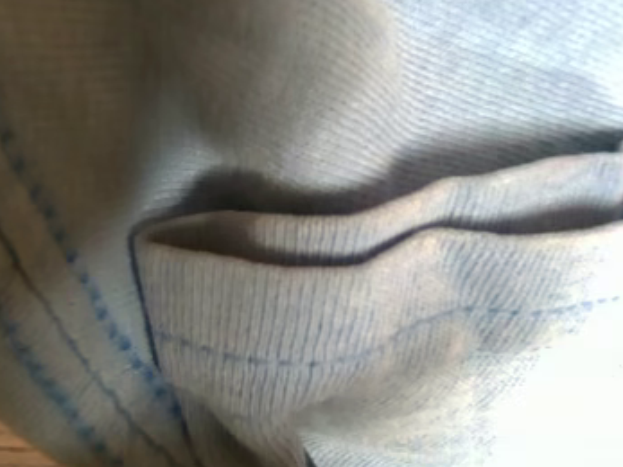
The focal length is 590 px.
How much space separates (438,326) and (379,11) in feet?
0.155

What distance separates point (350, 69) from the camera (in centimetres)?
7.0

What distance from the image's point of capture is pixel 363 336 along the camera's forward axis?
85 mm

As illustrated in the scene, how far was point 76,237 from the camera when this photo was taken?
0.068 meters

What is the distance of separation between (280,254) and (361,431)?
39mm

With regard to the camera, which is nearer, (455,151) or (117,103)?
(117,103)

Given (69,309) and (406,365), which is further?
(406,365)

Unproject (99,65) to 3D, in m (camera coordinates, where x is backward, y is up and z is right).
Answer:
(-0.061, 0.018, -0.023)

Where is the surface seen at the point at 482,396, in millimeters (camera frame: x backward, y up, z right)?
(-103, -28, 29)

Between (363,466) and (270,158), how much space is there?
62mm

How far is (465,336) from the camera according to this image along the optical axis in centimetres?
9.5

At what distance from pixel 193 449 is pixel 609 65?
77 mm

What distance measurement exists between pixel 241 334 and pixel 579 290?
0.056 m

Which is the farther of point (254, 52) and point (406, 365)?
point (406, 365)

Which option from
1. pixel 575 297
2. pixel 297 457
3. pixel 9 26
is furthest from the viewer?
pixel 575 297

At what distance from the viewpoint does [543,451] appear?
0.386 ft

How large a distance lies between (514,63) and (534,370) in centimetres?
5.3

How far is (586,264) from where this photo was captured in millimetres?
96

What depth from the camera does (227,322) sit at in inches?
3.00

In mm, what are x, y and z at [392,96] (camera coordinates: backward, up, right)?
(-76, 17, 10)

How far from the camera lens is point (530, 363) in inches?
4.05

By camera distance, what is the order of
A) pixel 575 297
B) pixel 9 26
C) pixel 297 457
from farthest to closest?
1. pixel 575 297
2. pixel 297 457
3. pixel 9 26

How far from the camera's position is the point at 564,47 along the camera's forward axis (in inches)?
3.16
